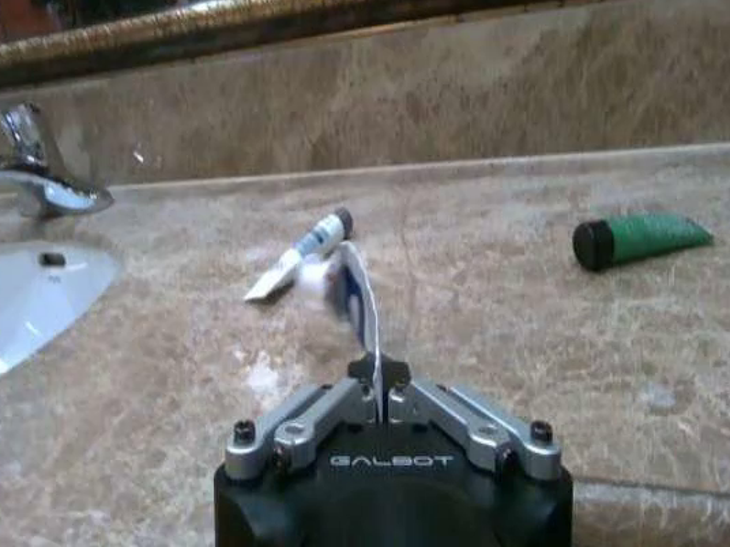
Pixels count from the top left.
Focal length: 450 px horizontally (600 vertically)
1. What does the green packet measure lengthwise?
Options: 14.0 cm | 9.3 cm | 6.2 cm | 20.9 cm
9.3 cm
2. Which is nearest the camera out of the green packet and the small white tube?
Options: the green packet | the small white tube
the green packet
